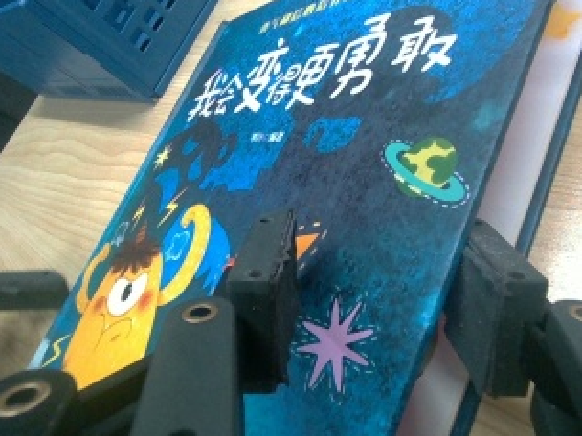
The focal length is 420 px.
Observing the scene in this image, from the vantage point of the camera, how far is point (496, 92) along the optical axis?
95 millimetres

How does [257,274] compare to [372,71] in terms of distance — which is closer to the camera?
[257,274]

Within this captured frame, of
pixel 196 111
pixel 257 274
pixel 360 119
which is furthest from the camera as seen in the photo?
pixel 196 111

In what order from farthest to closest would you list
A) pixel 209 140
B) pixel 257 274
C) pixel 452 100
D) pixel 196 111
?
pixel 196 111 > pixel 209 140 > pixel 452 100 > pixel 257 274

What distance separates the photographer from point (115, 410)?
6.6cm

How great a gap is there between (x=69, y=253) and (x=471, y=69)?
0.266 metres

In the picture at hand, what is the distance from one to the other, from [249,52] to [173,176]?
8.2 centimetres

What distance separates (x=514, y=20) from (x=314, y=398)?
109 mm

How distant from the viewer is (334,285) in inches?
3.95

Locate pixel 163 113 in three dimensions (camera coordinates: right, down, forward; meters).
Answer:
(-0.084, -0.070, 0.289)

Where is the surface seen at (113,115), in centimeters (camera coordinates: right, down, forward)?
(-13.7, -8.0, 33.9)

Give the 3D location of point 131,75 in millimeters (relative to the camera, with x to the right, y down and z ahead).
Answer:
(-106, -96, 290)

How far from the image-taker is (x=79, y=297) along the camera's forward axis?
22.9 cm

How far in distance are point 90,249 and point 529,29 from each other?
0.844ft

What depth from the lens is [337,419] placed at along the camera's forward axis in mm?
83

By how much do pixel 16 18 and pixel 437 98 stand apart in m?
0.270

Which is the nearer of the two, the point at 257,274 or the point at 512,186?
the point at 257,274

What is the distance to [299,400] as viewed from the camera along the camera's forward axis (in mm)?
91

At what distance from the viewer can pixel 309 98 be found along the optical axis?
17.8 cm

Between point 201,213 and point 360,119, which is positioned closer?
point 360,119

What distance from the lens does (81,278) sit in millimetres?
238

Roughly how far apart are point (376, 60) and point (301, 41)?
0.060 m

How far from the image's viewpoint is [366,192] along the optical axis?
0.114 meters
